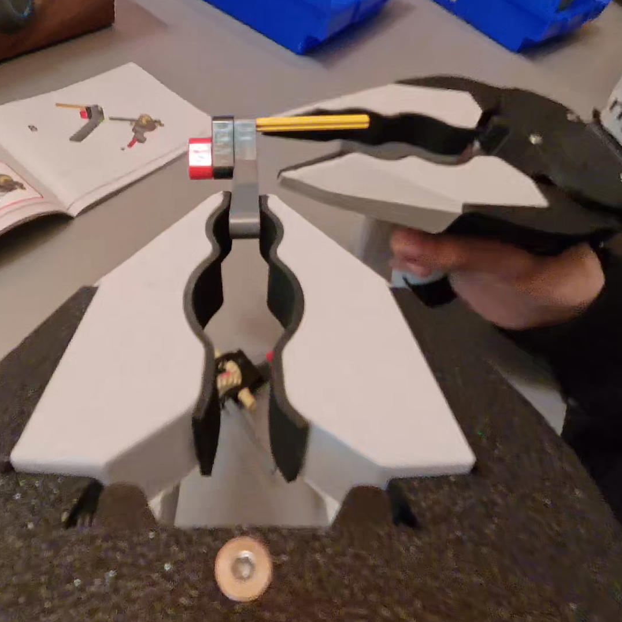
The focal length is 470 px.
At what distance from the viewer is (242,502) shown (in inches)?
8.59

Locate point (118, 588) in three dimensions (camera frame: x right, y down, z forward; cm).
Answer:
(-2.1, 2.8, 5.0)

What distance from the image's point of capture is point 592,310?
26.0 cm

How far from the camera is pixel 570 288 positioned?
244 millimetres

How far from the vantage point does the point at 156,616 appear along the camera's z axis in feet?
0.16

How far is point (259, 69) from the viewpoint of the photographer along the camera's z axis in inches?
15.35

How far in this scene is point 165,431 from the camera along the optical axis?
0.226 feet

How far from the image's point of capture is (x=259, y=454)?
9.08 inches

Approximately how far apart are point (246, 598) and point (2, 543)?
0.098 feet

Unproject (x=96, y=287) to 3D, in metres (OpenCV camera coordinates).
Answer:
(-0.045, -0.005, 0.092)

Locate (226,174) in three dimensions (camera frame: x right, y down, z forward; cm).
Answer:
(-3.1, -4.9, 15.7)

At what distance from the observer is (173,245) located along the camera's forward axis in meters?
0.10

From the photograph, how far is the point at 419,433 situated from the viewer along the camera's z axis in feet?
0.24
